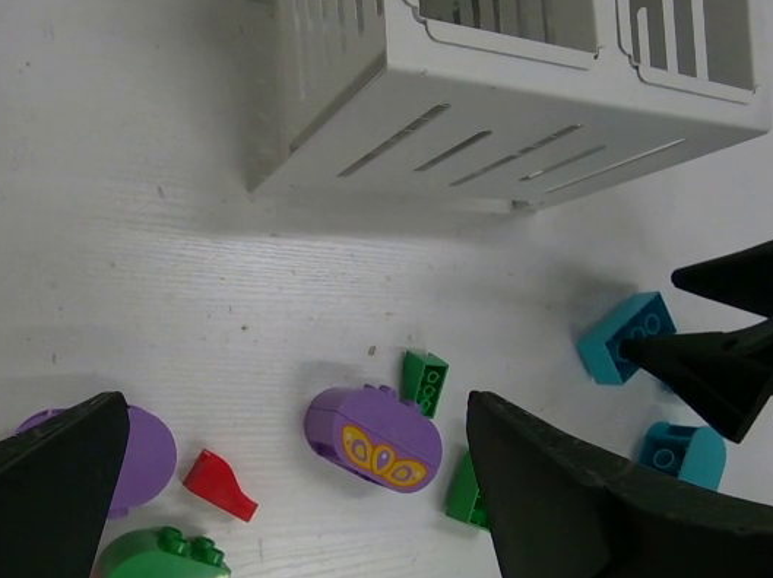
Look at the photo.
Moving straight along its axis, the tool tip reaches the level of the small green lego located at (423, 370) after 9.4 centimetres.
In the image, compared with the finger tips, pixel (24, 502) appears lower.
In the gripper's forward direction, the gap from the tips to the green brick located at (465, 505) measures 4.2 centimetres.
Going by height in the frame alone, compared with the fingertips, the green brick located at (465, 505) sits lower.
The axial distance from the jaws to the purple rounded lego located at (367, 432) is 5.3 centimetres.
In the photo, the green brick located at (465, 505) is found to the right of the gripper.
